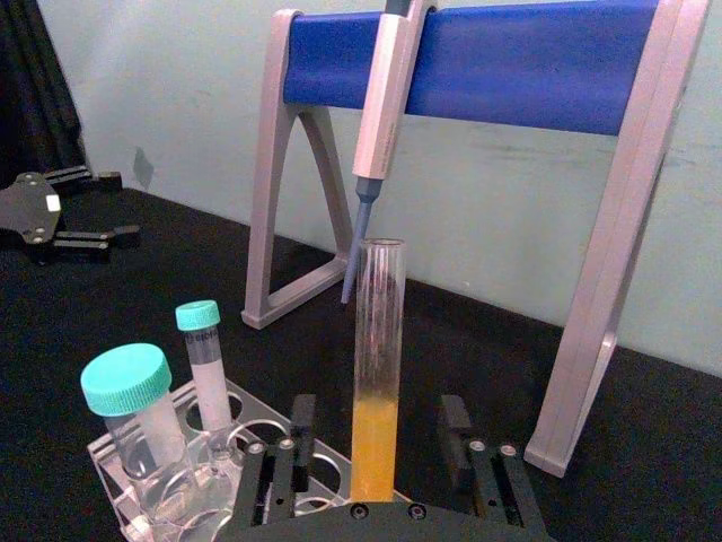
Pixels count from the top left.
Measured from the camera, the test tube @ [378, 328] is 0.16 m away.
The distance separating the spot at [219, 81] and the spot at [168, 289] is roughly 0.30 m.
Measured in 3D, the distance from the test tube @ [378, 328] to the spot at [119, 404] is 0.11 m.
